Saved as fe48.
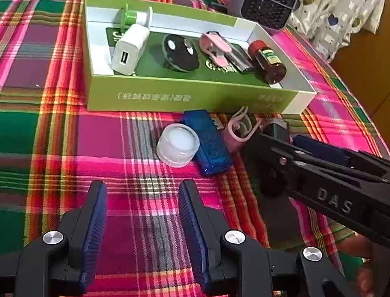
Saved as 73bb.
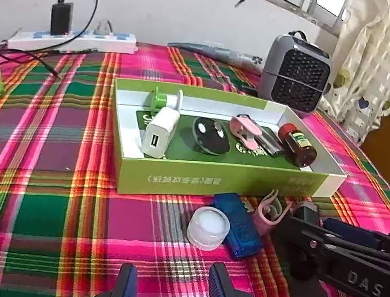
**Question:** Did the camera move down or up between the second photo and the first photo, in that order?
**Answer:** down

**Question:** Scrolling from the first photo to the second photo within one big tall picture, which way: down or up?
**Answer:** up

